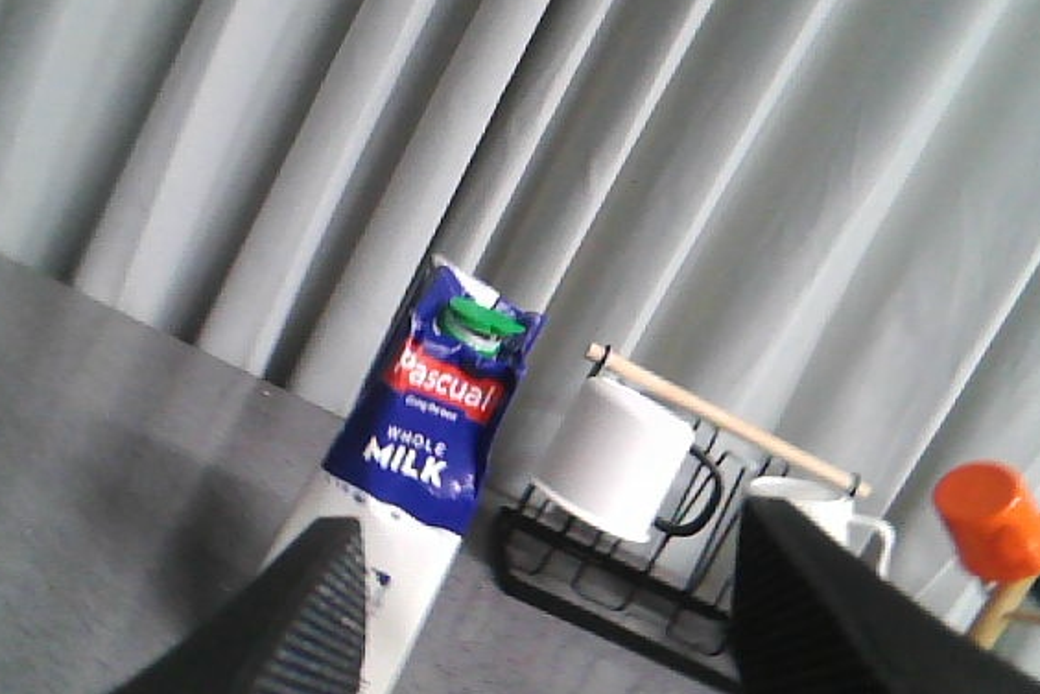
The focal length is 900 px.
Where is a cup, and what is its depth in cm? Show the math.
Position in the image: (830, 508)
Edges: (767, 476), (892, 551)
Apparent size = sqrt((892 - 767)^2 + (551 - 476)^2) = 146 px
Real size: about 10.2 cm
Depth = focal length * real size / apparent size = 900 * 10.2 / 146 = 62.9 cm
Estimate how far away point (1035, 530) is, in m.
0.693
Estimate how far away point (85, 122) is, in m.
0.736
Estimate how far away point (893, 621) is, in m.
0.085
